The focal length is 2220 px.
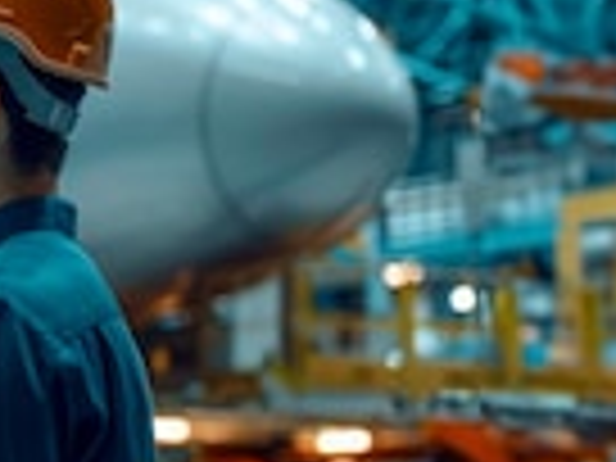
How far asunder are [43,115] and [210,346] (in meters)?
8.41

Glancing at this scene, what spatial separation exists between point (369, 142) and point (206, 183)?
67cm

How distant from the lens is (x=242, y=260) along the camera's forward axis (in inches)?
356

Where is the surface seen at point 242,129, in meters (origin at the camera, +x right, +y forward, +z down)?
(-0.25, 8.61, -0.39)

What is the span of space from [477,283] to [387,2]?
2294cm

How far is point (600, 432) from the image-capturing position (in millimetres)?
12599

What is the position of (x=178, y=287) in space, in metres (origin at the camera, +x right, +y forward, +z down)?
(-0.53, 9.20, 0.23)

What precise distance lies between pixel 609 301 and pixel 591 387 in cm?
247

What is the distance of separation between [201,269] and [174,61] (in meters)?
0.88

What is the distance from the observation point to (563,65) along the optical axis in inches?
863

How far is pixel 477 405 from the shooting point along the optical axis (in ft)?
36.9

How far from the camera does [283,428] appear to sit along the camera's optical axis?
11.5 meters

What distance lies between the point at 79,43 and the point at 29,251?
230mm

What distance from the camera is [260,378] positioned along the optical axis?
1043 centimetres

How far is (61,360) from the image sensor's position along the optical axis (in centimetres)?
203

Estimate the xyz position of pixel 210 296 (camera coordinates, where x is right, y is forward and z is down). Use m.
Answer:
(-0.41, 9.56, 0.28)

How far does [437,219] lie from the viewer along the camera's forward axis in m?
36.8

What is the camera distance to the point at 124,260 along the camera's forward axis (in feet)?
29.1
